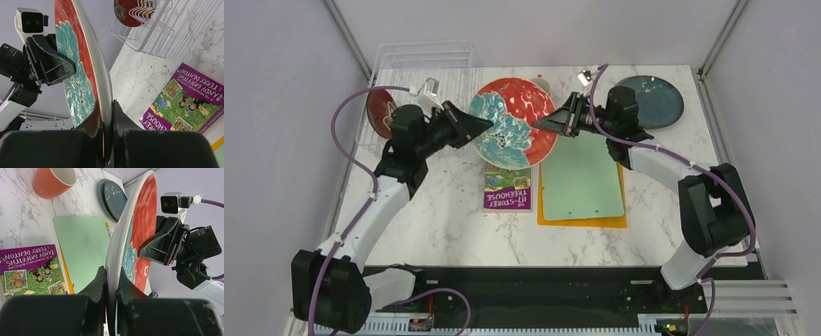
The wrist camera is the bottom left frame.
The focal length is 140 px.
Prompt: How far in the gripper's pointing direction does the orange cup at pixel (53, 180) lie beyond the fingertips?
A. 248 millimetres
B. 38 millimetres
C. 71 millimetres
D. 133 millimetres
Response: A

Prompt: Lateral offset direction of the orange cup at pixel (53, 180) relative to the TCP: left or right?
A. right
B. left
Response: B

